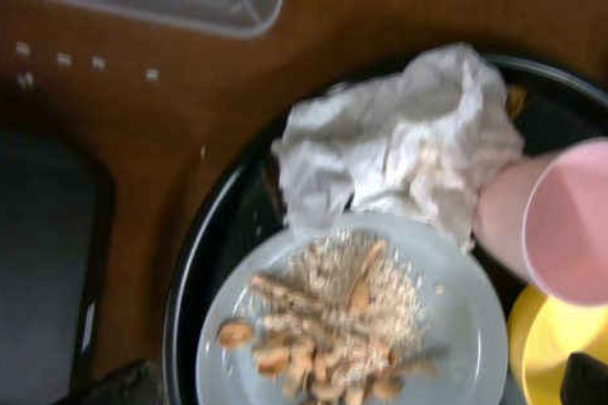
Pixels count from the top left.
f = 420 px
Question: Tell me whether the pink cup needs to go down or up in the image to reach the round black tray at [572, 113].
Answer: Up

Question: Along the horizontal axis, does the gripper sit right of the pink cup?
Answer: No

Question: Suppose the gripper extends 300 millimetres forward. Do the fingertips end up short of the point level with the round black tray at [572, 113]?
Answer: No

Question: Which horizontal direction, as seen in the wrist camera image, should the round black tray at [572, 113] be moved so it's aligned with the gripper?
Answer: Left

